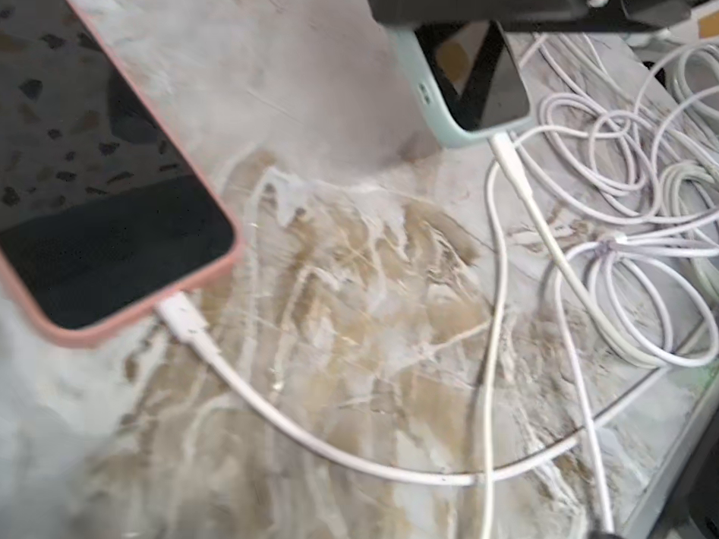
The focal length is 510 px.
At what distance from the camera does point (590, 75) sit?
0.408 meters

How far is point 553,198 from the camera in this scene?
1.012 ft

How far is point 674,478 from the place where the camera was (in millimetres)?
242

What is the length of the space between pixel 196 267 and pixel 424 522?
0.119 m

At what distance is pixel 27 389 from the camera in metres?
0.158

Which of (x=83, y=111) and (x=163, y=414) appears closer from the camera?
(x=163, y=414)

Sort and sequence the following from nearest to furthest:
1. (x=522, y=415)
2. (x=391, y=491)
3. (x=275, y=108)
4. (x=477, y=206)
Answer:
(x=391, y=491), (x=522, y=415), (x=275, y=108), (x=477, y=206)

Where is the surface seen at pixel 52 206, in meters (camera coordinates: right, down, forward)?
(-0.101, -0.019, 0.177)

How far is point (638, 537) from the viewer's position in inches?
8.59

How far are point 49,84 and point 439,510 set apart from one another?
20.7 centimetres

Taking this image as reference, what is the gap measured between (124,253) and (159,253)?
0.011 m

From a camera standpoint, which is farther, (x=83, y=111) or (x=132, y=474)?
(x=83, y=111)

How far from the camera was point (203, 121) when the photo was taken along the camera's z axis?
0.228 m

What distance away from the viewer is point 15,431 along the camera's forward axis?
15.2 cm

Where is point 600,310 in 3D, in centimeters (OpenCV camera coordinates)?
(13.0, 2.1, 26.8)

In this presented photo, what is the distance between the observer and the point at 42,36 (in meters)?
0.206

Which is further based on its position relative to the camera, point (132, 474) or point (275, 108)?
point (275, 108)

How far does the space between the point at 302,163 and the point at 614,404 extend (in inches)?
7.47

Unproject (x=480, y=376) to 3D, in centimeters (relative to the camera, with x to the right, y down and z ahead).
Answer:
(5.5, 4.5, 22.5)

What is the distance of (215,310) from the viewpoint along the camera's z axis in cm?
19.1

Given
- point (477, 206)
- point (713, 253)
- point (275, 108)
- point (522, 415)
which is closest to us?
point (522, 415)

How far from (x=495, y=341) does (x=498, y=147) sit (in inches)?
3.23

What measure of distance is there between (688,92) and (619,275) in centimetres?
27.5
